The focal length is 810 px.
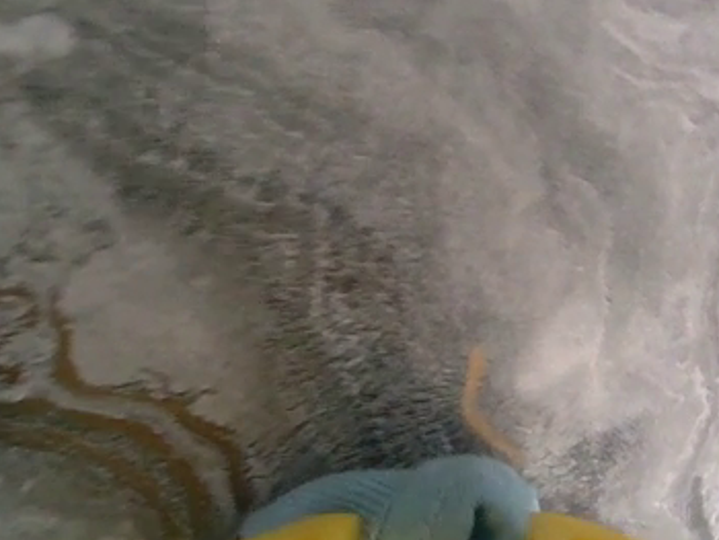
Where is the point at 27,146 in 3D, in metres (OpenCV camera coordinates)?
(-0.031, -0.012, 0.078)

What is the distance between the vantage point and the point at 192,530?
3.81 inches

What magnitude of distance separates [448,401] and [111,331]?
0.139 ft

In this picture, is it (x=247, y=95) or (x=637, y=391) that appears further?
(x=637, y=391)

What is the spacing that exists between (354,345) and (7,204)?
0.040 meters

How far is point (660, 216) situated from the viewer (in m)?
0.106

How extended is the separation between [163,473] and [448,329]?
0.037m

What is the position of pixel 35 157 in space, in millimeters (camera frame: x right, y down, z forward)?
(-30, -11, 78)

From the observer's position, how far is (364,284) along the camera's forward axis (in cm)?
9.4

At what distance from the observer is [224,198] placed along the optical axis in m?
0.085

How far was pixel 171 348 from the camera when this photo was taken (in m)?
0.089

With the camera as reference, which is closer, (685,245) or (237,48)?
(237,48)

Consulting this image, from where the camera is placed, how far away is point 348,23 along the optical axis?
0.084 metres

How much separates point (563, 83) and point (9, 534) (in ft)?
0.262

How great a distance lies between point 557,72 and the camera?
0.094 metres

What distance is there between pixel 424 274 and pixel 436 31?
0.092ft

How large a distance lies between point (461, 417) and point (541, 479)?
1.8cm

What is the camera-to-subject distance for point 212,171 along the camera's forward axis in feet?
0.275

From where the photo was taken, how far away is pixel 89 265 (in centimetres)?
8.3

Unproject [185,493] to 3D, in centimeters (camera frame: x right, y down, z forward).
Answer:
(-2.0, 2.6, 9.5)
